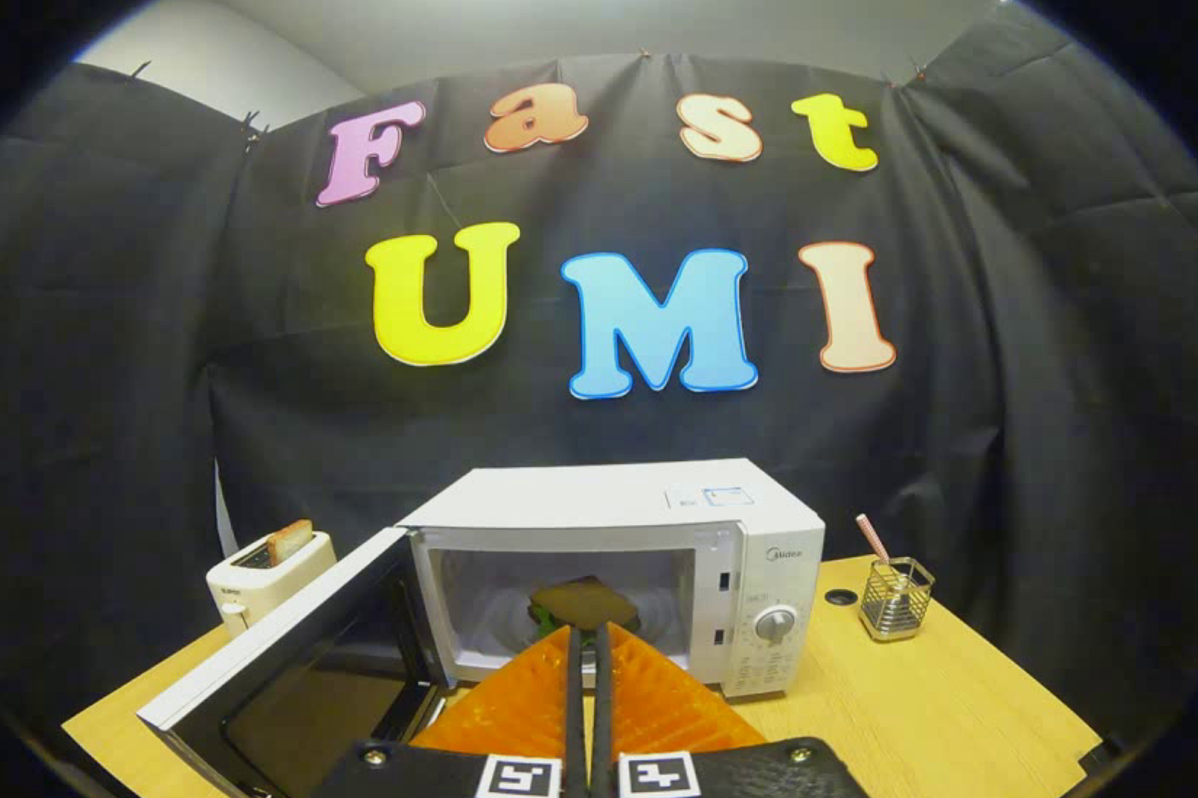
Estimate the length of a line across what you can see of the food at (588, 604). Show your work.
Physical size ≈ 12.4 cm
Opposite edges: (530, 606), (632, 603)
Size in the image = √((632 − 530)² + (606 − 603)²) = 102 px
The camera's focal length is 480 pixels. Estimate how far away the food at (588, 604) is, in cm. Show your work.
Distance = focal length × physical size ÷ size in the image = 480 × 12.4 ÷ 102 = 58.4 cm
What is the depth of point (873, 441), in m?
0.797
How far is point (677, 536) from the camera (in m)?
0.407
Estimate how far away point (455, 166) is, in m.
0.800
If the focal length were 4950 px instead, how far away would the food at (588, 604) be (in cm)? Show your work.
Distance = focal length × physical size ÷ size in the image = 4950 × 12.4 ÷ 102 = 601.8 cm
